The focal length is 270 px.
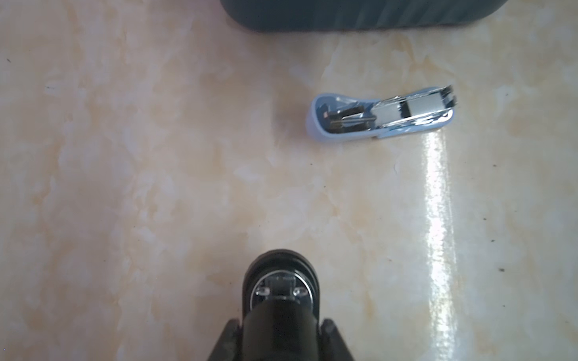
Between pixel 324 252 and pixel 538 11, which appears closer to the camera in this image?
pixel 324 252

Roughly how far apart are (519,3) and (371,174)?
6.83 inches

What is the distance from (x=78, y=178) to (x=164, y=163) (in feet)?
0.222

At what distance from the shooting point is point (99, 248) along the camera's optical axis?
0.189 m

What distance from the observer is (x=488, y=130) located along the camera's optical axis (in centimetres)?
19.8

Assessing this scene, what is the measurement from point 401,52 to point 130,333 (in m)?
0.275

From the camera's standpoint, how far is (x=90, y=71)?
21.3 centimetres

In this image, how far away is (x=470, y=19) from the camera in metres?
0.200

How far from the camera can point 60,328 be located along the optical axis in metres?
0.180

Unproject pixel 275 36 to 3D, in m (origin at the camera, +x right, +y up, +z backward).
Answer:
(-0.011, 0.108, -0.214)

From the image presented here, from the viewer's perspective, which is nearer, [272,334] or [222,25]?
[272,334]

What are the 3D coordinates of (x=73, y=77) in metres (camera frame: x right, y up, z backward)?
(-0.178, 0.079, -0.212)

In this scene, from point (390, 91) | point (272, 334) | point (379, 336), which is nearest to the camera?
point (272, 334)

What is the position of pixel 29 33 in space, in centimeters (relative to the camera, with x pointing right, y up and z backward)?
(-22.3, 11.8, -22.0)

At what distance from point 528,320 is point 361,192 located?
0.129 meters

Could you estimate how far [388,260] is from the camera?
184mm

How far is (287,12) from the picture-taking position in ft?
0.606

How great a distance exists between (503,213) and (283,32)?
0.666 ft

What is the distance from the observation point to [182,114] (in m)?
0.205

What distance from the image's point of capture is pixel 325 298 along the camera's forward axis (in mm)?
180

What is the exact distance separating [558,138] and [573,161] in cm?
1.8

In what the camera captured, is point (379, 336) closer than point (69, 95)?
Yes

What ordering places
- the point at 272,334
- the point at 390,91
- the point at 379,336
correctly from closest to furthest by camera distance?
the point at 272,334
the point at 379,336
the point at 390,91
